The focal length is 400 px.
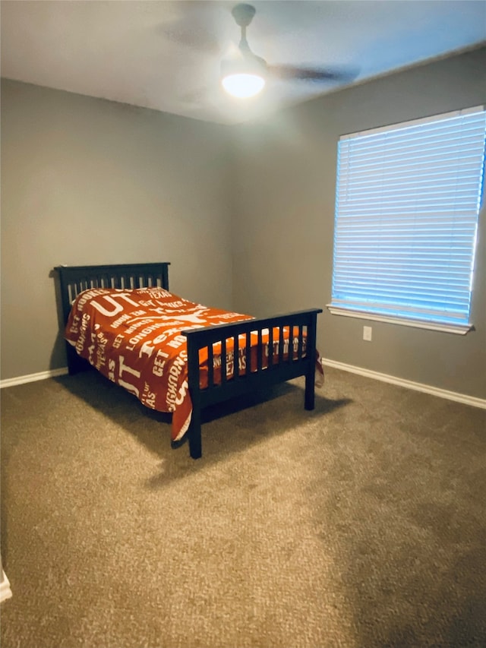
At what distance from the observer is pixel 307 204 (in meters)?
3.64

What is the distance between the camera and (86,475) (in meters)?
2.01

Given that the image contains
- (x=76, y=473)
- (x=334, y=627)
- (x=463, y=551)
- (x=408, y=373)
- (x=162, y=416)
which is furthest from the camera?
(x=408, y=373)

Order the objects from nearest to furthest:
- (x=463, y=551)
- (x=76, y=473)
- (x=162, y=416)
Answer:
(x=463, y=551) < (x=76, y=473) < (x=162, y=416)

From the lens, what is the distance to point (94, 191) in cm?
342

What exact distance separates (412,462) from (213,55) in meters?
2.69

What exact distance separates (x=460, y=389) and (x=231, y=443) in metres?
1.72

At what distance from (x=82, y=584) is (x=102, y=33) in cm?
270

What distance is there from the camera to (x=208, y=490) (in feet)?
6.23

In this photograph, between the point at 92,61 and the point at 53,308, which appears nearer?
the point at 92,61

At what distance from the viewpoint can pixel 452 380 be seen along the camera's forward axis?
289cm

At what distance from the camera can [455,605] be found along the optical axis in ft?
4.32

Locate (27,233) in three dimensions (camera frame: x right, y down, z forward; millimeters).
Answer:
(-1674, -703, 3129)

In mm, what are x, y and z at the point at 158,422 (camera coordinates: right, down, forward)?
(-538, 627, 2555)

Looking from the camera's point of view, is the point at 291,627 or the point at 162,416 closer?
the point at 291,627

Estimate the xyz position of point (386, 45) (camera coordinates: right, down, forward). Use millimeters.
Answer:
(878, -1696, 2455)

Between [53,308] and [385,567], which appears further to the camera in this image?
[53,308]

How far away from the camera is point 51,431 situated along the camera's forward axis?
2.47 m

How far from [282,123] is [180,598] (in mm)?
3710

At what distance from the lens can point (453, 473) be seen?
202 cm

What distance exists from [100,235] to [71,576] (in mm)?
2736

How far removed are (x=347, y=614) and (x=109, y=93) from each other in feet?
12.1

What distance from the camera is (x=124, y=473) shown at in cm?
203
